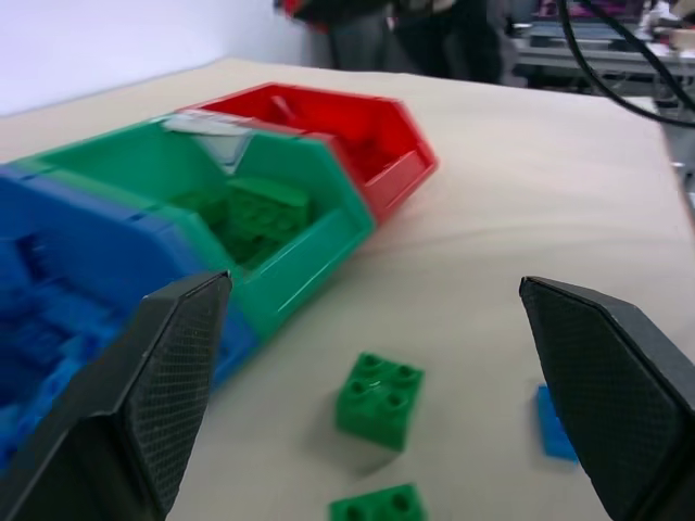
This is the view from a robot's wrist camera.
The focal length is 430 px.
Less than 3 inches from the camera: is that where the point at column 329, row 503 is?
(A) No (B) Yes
A
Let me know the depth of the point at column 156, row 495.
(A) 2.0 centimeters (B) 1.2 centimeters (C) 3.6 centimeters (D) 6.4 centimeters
D
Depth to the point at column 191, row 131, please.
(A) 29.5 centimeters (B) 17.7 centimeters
A
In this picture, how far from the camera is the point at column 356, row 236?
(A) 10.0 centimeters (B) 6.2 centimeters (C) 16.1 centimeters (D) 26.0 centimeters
D
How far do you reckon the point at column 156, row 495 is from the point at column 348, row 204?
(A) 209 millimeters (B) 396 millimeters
A
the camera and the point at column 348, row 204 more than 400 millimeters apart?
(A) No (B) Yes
A
